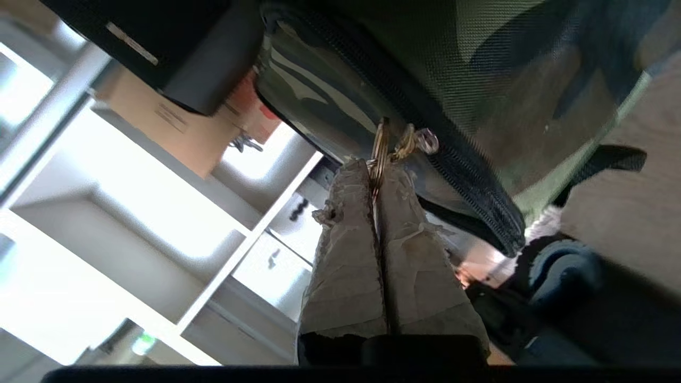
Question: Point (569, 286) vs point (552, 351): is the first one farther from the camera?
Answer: yes

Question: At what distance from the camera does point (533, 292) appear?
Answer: 0.620 meters

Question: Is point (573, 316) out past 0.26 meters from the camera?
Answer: yes

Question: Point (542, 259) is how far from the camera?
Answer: 0.628 meters

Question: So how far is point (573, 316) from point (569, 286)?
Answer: 0.051 meters

